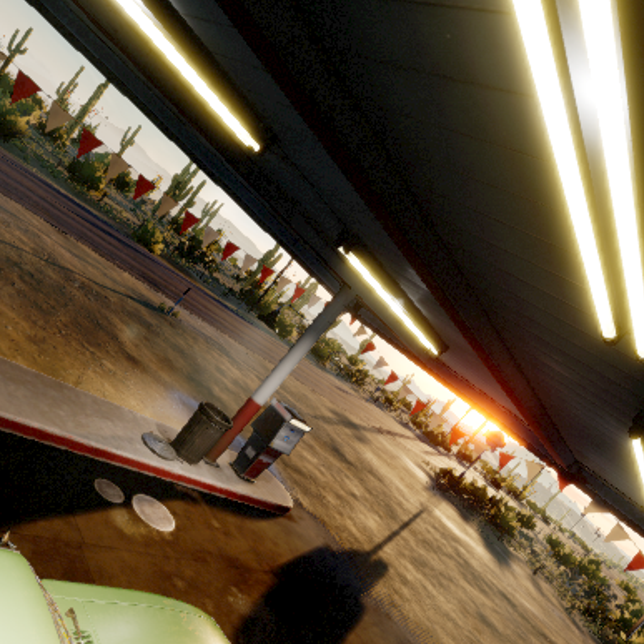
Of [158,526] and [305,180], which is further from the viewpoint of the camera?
[158,526]

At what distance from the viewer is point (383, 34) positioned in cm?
228

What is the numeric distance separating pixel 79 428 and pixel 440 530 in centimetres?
1632

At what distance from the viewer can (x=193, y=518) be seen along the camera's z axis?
732 cm

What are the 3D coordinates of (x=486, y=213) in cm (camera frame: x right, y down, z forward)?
(88, -57, 303)

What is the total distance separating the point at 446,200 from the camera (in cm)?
329

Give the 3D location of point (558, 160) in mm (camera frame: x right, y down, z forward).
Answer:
(702, -470, 1704)

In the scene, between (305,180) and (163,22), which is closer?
(163,22)

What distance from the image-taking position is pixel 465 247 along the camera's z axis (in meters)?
3.76

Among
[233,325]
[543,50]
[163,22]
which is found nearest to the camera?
[543,50]

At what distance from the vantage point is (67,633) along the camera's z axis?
275cm

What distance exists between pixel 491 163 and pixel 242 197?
305 inches

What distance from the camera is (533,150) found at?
220 cm

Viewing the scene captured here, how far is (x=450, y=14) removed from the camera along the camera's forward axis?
74.4 inches

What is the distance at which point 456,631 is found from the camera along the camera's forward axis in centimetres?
1153

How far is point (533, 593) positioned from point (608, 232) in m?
25.3

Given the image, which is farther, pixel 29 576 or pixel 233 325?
pixel 233 325

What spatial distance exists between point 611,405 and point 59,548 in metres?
5.15

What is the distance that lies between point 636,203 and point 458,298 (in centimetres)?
271

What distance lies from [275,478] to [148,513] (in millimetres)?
4743

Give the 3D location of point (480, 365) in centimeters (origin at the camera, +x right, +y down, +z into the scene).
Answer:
(221, 65, 761)

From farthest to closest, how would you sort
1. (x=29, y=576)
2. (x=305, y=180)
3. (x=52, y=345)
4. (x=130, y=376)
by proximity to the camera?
1. (x=130, y=376)
2. (x=52, y=345)
3. (x=305, y=180)
4. (x=29, y=576)

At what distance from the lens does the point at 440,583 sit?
1390cm
